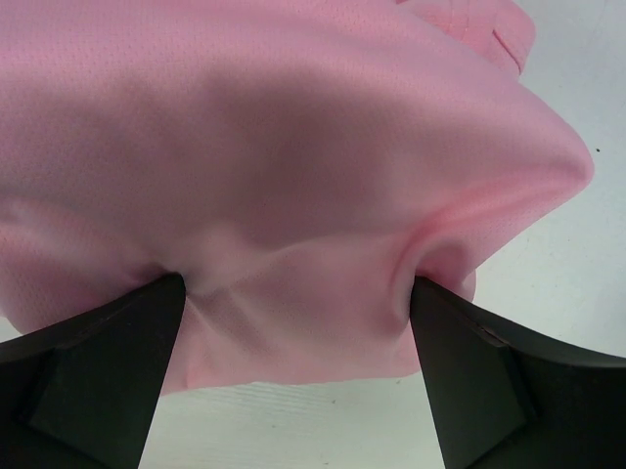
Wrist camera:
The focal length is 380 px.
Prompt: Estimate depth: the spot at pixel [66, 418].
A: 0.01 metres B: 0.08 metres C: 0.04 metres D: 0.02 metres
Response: B

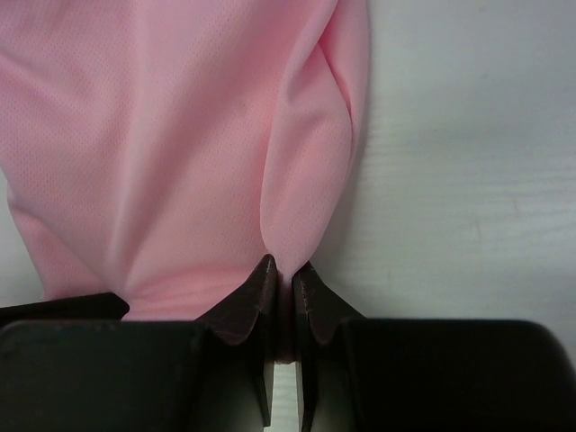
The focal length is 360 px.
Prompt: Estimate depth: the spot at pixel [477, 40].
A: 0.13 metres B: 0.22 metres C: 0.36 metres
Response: A

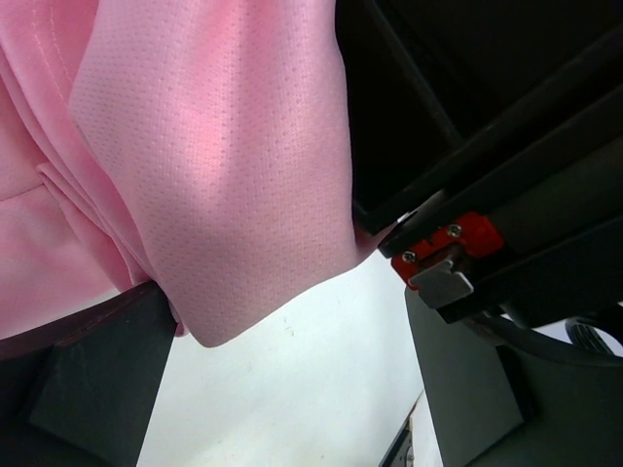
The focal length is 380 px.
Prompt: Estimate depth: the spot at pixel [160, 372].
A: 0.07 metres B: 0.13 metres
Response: B

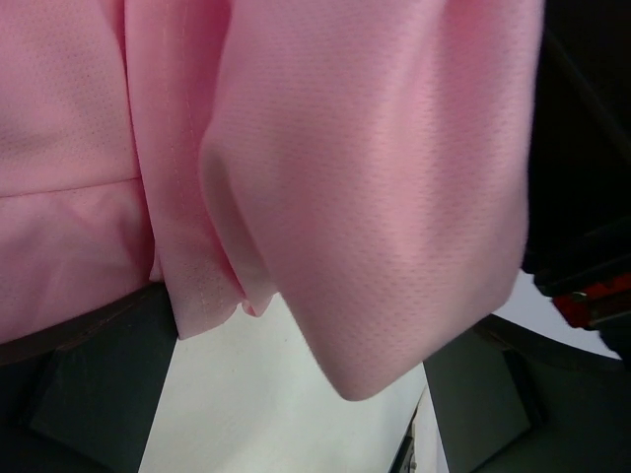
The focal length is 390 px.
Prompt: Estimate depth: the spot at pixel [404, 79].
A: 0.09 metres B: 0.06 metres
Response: B

